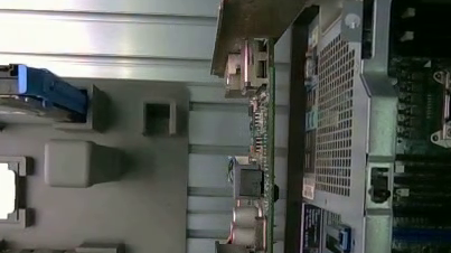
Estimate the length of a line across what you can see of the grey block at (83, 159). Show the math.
True size ≈ 2.8 cm
Endpoints: (83, 140), (83, 187)
Size in pixels = 187 - 140 = 47 px
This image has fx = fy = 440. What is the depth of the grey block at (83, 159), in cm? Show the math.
Distance = focal length × true size / size in pixels = 440 × 2.8 / 47 = 26.2 cm
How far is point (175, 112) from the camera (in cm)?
36.6
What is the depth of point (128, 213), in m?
0.41
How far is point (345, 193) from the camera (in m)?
0.28
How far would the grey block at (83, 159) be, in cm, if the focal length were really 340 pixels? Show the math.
Distance = focal length × true size / size in pixels = 340 × 2.8 / 47 = 20.3 cm
